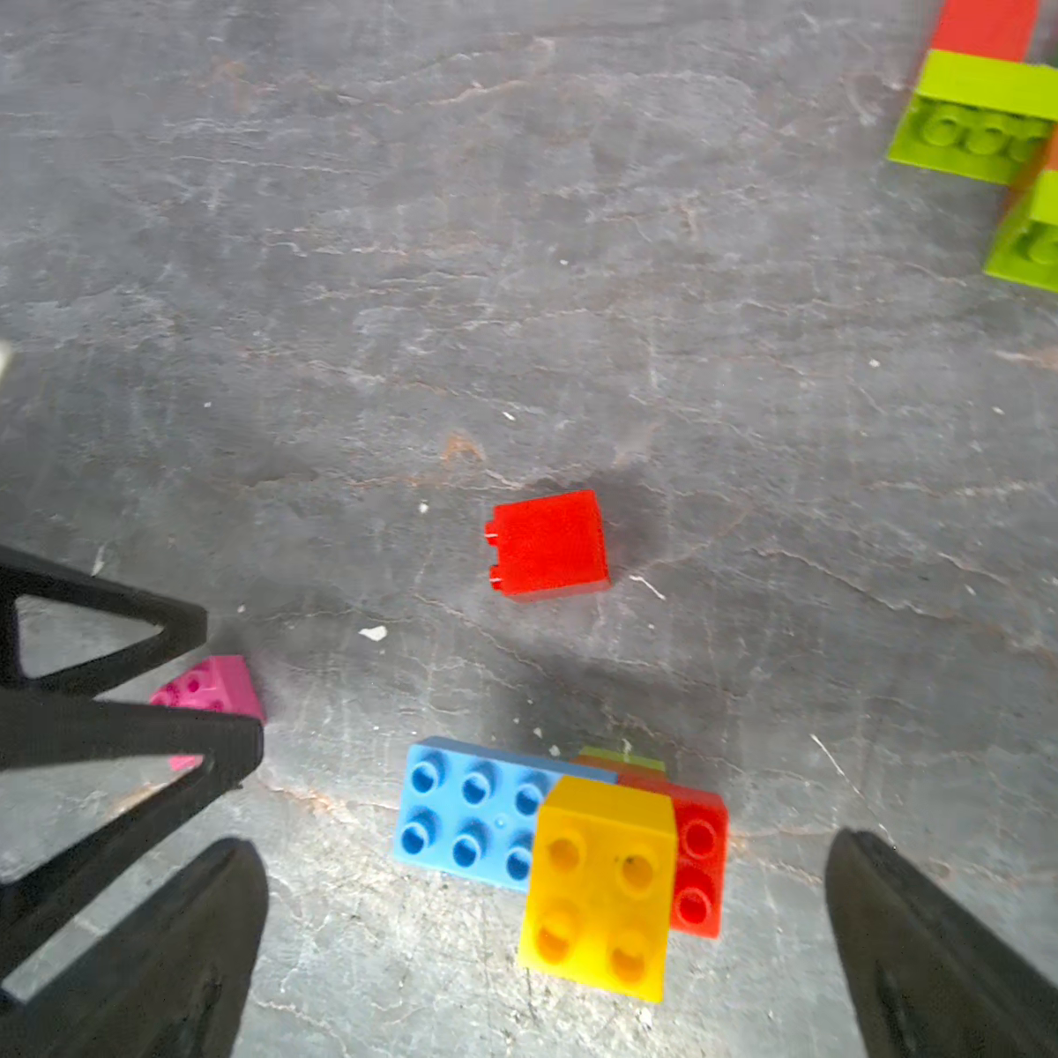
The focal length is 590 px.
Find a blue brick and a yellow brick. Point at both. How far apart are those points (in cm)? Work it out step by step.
Blue brick: pixel (476, 791), depth ≈ 17.7 cm
Yellow brick: pixel (593, 931), depth ≈ 12.7 cm
Offset across the image ≈ 3.2 cm
Depth offset = 17.7 − 12.7 = 5.0 cm
Straight-line distance = √(offset across the image² + depth offset²) = √(3.2² + 5.0²) = 5.9 cm
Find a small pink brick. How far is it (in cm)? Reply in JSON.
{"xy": [218, 689], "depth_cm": 23.9}
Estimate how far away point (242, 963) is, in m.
0.09
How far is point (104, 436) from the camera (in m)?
0.29
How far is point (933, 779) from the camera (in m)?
0.21
